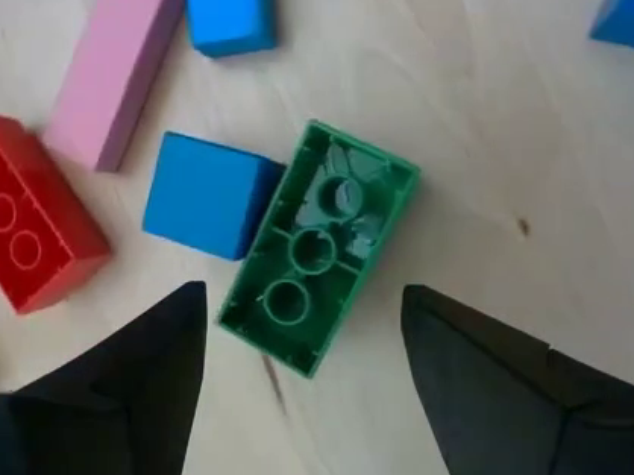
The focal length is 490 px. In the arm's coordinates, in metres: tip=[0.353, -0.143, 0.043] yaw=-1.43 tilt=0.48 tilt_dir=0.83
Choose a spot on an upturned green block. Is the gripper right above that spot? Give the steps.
Upturned green block: at (317, 248)
Spot straight below the gripper: (314, 291)
Error right in the picture: about 0.000 m
Error up in the picture: about 0.012 m
Picture right, in the arm's axes = (cos(yaw), sin(yaw)) = (cos(-1.43), sin(-1.43)) = (0.140, -0.990)
Picture up, in the arm's axes = (-sin(yaw), cos(yaw)) = (0.990, 0.140)
Move = error right * picture right + error up * picture up = 0.000 * (0.140, -0.990) + 0.012 * (0.990, 0.140) = (0.012, 0.002) m
New position = tip + move = (0.353, -0.143) + (0.012, 0.002) = (0.365, -0.141) m
Distance to move = sqrt(0.012^2 + 0.002^2) = 0.012 m
Lined up (within 0.02 m)? 0.012 < 0.02, so yes
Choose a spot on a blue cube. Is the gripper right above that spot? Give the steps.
Blue cube: at (200, 195)
Spot straight below the gripper: (314, 291)
Error right in the picture: about -0.030 m
Error up in the picture: about 0.026 m
Picture right, in the arm's axes = (cos(yaw), sin(yaw)) = (cos(-1.43), sin(-1.43)) = (0.140, -0.990)
Picture up, in the arm's axes = (-sin(yaw), cos(yaw)) = (0.990, 0.140)
Move = error right * picture right + error up * picture up = -0.030 * (0.140, -0.990) + 0.026 * (0.990, 0.140) = (0.022, 0.033) m
New position = tip + move = (0.353, -0.143) + (0.022, 0.033) = (0.375, -0.110) m
Distance to move = sqrt(0.022^2 + 0.033^2) = 0.040 m
Lined up (within 0.02 m)? 0.040 >= 0.02, so no
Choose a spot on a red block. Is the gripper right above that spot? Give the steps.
Red block: at (18, 211)
Spot straight below the gripper: (314, 291)
Error right in the picture: about -0.101 m
Error up in the picture: about 0.023 m
Picture right, in the arm's axes = (cos(yaw), sin(yaw)) = (cos(-1.43), sin(-1.43)) = (0.140, -0.990)
Picture up, in the arm's axes = (-sin(yaw), cos(yaw)) = (0.990, 0.140)
Move = error right * picture right + error up * picture up = -0.101 * (0.140, -0.990) + 0.023 * (0.990, 0.140) = (0.009, 0.103) m
New position = tip + move = (0.353, -0.143) + (0.009, 0.103) = (0.362, -0.040) m
Distance to move = sqrt(0.009^2 + 0.103^2) = 0.103 m
Lined up (within 0.02 m)? 0.103 >= 0.02, so no
